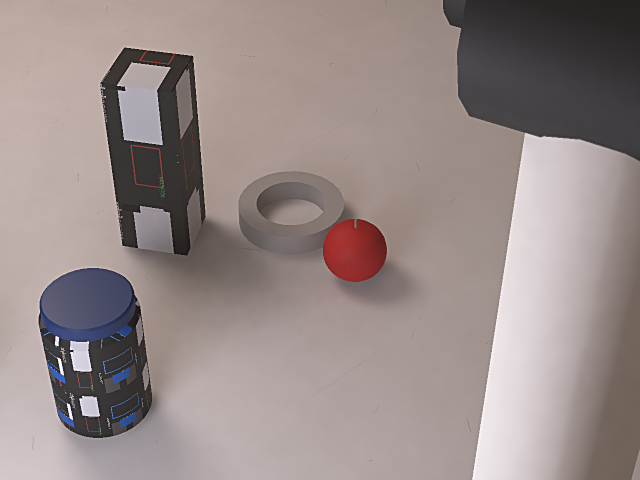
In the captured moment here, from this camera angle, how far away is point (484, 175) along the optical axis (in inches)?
53.55

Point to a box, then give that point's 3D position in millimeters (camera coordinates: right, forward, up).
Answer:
(154, 149), at (-164, 1167, 90)

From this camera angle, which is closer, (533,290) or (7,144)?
(533,290)

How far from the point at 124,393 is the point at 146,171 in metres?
0.258

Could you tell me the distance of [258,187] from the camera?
51.29 inches

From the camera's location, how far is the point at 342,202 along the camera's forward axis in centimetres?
128.3

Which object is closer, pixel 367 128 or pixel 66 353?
pixel 66 353

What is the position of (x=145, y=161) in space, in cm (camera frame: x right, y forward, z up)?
(-17.5, 118.0, 7.9)

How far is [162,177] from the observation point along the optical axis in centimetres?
118.8

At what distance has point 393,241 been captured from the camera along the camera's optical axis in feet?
4.166

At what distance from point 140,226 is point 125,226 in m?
0.017

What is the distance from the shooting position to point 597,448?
49.2 cm

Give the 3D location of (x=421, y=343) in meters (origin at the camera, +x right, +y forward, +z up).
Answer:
(0.099, 1.152, -0.101)

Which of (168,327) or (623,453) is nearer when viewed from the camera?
(623,453)

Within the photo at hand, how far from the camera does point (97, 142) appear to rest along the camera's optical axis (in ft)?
4.622

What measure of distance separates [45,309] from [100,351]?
59 mm

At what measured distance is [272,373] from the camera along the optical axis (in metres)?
1.121

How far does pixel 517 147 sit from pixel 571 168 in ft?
3.292
